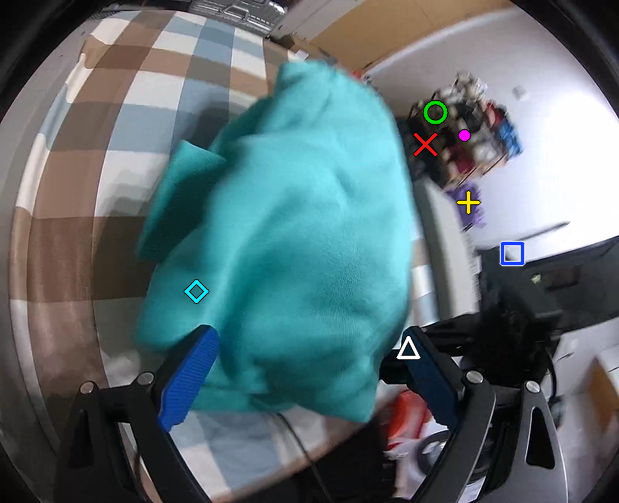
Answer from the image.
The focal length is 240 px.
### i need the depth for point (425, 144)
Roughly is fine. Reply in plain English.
124cm or so.

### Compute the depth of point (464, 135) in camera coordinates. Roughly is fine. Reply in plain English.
Estimated at 101cm.

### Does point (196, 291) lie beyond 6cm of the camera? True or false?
True.

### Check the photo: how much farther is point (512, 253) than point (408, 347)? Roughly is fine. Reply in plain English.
About 98cm further away.

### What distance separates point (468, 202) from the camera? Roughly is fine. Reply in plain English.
Looks like 107cm.

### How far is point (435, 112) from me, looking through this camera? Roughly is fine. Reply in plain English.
It's about 113cm away.

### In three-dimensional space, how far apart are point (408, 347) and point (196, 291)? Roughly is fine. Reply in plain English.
Approximately 10cm.

